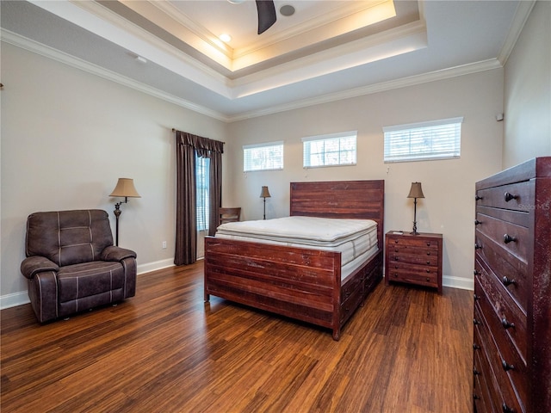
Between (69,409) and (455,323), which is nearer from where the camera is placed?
(69,409)

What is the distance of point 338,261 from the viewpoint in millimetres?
2217

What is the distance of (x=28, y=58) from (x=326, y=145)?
408 centimetres

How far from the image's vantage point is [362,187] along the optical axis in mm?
4078

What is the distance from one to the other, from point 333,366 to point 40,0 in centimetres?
403

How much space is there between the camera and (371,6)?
2.96m

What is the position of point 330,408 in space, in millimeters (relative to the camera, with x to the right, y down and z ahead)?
(320, 1181, 1520)

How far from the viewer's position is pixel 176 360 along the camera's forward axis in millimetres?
1950

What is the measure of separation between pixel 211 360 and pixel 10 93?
11.5 feet

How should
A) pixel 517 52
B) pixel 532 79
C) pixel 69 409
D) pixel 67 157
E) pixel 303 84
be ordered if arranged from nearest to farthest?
pixel 69 409, pixel 532 79, pixel 517 52, pixel 67 157, pixel 303 84

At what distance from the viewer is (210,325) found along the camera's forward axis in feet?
8.14

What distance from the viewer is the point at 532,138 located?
88.9 inches

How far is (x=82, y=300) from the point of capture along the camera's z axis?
2.64m

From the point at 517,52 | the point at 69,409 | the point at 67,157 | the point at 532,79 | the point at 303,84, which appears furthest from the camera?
the point at 303,84

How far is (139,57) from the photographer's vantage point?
3.22 metres

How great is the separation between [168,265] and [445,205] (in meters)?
4.44

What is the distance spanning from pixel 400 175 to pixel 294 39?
2.45 meters

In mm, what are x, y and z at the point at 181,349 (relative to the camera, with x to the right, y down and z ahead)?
(-760, 1155, 2094)

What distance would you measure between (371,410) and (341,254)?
108 centimetres

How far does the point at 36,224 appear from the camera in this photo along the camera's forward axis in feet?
9.41

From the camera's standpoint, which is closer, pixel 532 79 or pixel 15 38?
pixel 532 79

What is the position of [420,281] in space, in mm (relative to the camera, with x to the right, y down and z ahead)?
(1875, 974, 3357)

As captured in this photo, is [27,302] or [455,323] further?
[27,302]
